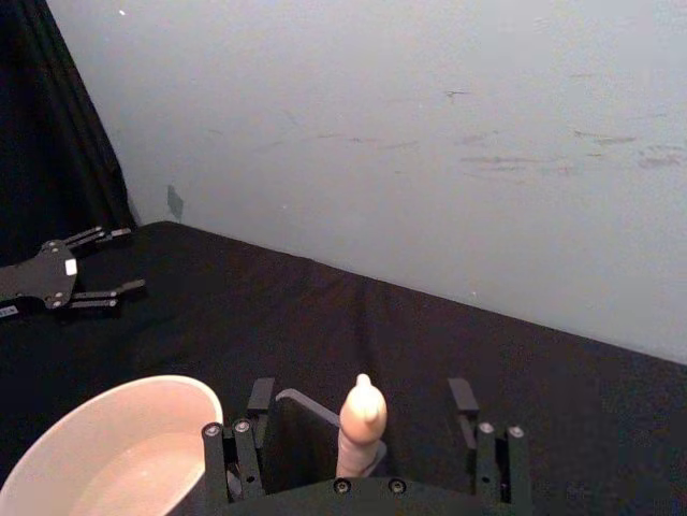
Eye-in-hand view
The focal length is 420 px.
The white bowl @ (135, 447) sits 0.316 m from the camera.
